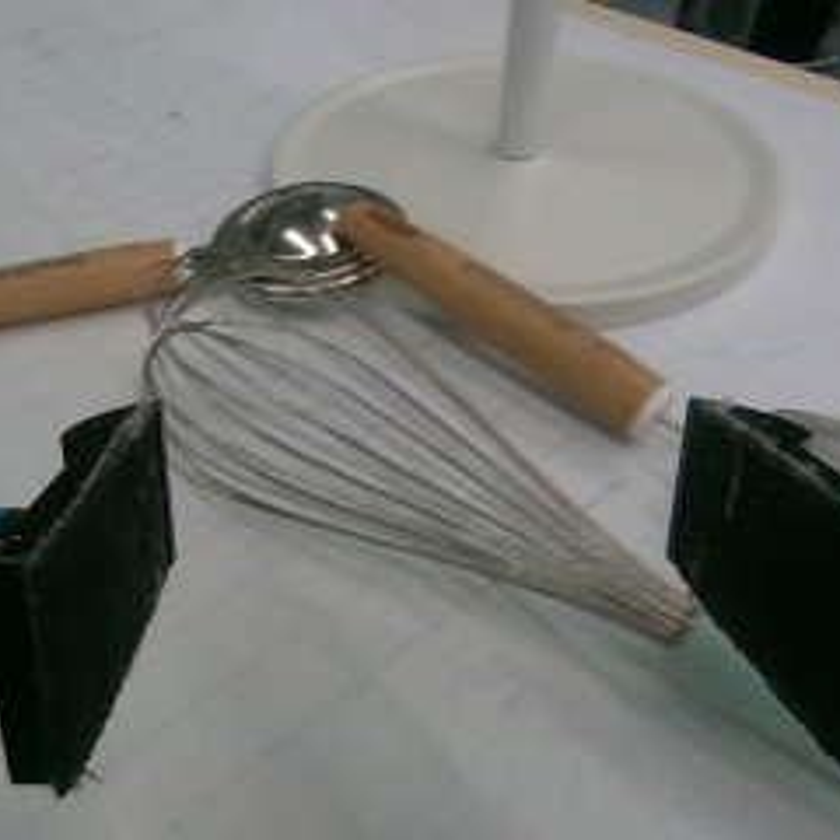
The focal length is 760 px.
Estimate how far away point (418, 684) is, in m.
0.176
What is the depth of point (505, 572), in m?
0.195
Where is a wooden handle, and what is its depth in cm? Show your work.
Pixel: (113, 274)
Edge pixels: (3, 269), (13, 324)
Size in the image = √((13 − 3)² + (324 − 269)²) = 56 px
Real size ≈ 1.9 cm
Distance = focal length × real size / size in the image = 760 × 1.9 / 56 = 25.8 cm
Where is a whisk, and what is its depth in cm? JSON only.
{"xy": [323, 428], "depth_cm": 23.2}
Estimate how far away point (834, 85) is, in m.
0.386
